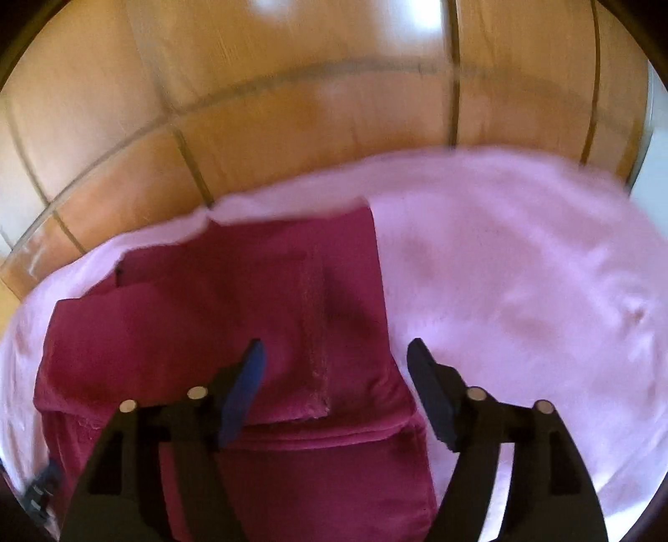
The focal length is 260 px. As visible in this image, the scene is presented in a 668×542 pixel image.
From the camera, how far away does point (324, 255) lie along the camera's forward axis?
0.689 ft

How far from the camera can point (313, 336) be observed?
0.577 ft

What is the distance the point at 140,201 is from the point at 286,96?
306mm

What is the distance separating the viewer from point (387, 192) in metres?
0.272

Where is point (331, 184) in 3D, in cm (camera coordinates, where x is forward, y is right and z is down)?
(29.7, -0.4, -11.5)

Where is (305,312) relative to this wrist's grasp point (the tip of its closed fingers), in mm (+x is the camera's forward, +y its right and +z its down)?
(56, -22, -12)

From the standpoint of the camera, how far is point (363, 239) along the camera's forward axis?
215mm

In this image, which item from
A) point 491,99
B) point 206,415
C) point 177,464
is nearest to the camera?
point 177,464

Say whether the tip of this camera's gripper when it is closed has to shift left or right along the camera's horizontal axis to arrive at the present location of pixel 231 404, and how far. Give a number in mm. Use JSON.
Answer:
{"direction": "left", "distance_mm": 36}

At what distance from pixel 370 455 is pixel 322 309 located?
109mm

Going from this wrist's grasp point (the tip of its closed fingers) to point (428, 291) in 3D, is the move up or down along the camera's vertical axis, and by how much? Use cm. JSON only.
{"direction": "up", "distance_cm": 2.7}

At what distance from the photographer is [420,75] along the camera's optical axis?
0.797ft

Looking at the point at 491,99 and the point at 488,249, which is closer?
the point at 488,249

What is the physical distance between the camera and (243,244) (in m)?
0.225

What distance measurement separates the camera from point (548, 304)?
0.558 feet

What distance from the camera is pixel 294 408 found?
0.145 meters

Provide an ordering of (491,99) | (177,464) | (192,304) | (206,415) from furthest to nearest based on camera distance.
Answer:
(491,99)
(192,304)
(206,415)
(177,464)

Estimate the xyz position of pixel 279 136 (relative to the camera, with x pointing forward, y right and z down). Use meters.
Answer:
(0.309, -0.076, -0.197)

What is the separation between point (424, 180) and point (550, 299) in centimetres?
19.7

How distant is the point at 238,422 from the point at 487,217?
28.1cm

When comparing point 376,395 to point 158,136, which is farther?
point 158,136

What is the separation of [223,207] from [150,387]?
23.8cm

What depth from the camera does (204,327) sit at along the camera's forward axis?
0.184 metres

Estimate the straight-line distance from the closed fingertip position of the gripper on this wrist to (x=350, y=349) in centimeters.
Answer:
4.5

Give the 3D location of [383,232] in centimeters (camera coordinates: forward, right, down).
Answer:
(23.8, 4.6, -4.5)

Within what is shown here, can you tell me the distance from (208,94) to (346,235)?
0.868ft
